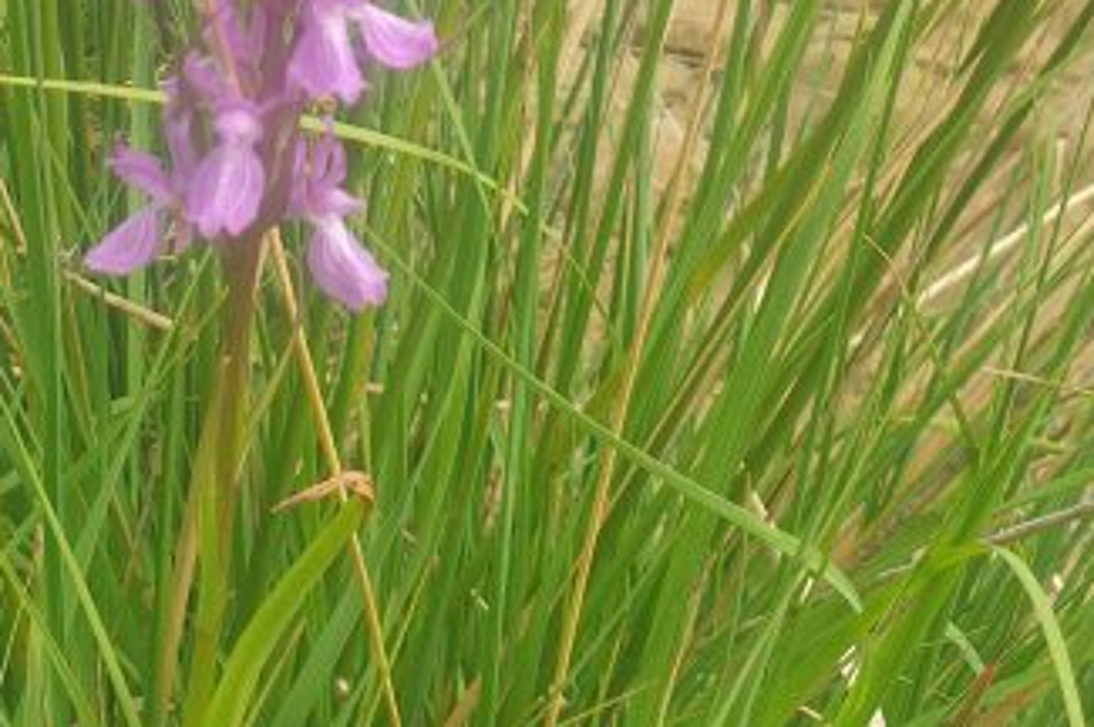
[request] Along the viewing direction, how far away is the flower stem?
[reply] 646 mm
[request] From the camera, how far is the point at (x=486, y=267)?
[reply] 784 mm
[request] I'd like the distance from the camera to the point at (x=779, y=472).
[reply] 808 mm
